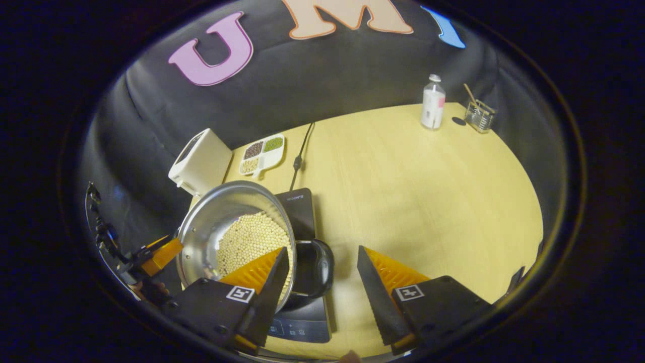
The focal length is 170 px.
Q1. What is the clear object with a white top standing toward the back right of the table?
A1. A bottle

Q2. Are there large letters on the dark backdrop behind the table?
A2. Yes, there are large coloured letters on the dark backdrop.

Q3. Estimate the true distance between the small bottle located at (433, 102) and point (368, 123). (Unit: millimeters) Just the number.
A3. 222

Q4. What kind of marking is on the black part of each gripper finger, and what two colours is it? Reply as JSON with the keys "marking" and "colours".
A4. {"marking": "square fiducial tag", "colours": ["black", "white"]}

